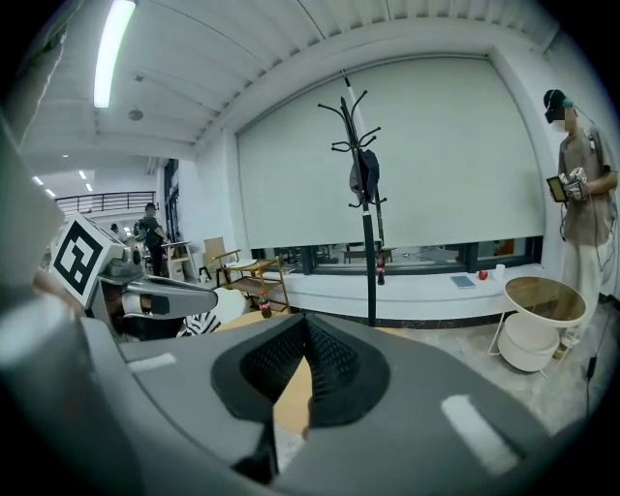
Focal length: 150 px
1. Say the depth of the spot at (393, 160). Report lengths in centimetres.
103.9
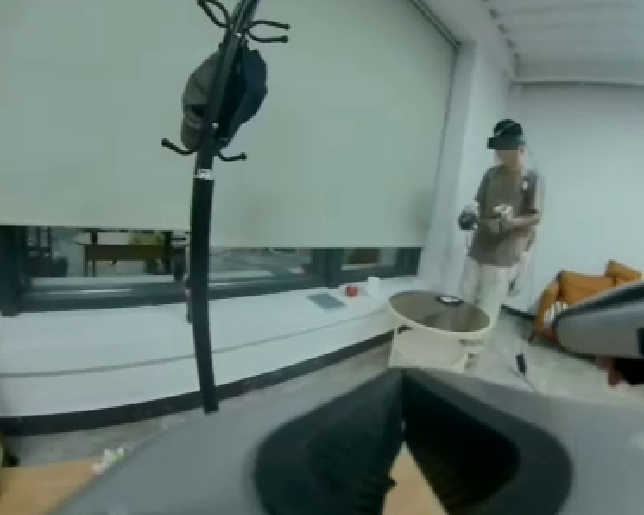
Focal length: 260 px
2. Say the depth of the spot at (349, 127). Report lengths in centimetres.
139.7
